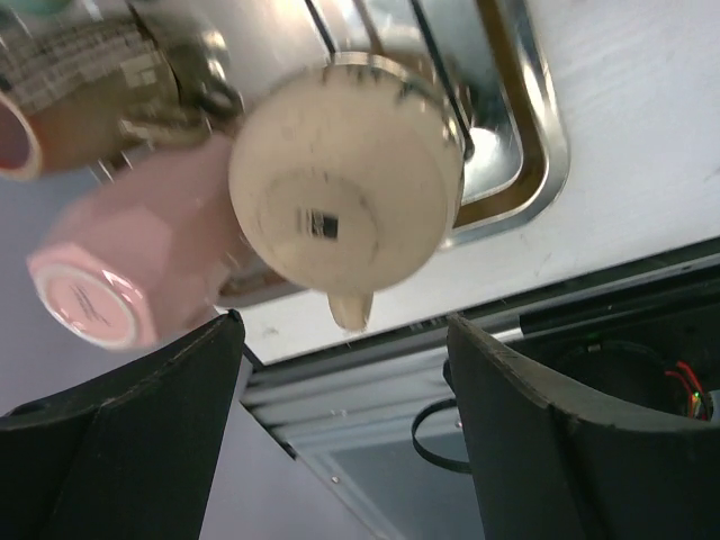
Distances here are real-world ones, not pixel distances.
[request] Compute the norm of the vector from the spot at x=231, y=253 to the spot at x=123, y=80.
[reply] They're about 96 millimetres apart.
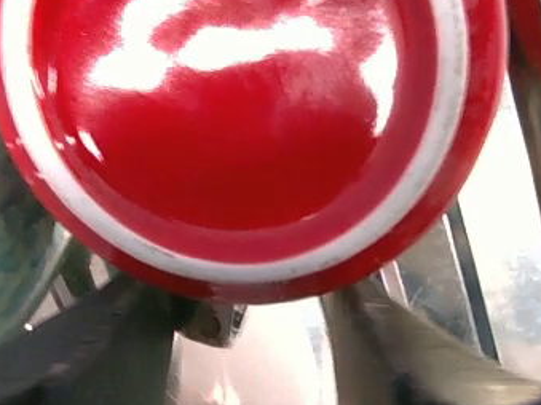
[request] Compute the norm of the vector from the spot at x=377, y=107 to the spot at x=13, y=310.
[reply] They're about 101 millimetres apart.
